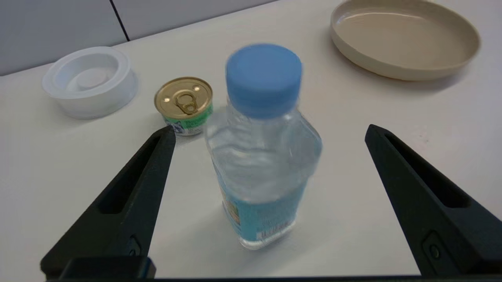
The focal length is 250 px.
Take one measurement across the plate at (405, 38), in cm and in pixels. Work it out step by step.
Actual span ≈ 21.5 cm
Edges: (332, 40), (480, 40)
Span in pixels = 480 - 332 = 148 px
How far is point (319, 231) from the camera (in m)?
0.239
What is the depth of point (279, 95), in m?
0.101
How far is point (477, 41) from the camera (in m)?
0.369
